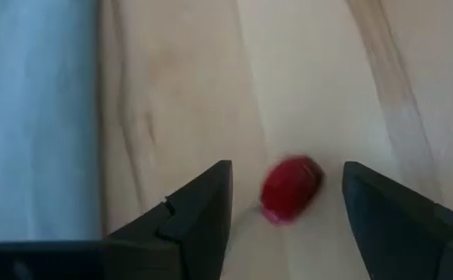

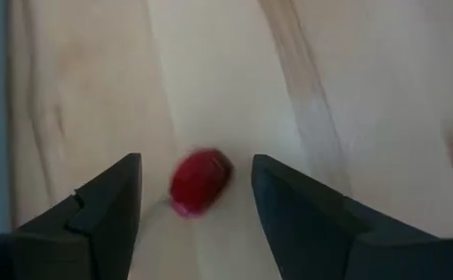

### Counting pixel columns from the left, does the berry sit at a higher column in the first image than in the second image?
yes

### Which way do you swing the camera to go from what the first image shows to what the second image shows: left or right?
right

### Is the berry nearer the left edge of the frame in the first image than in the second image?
no

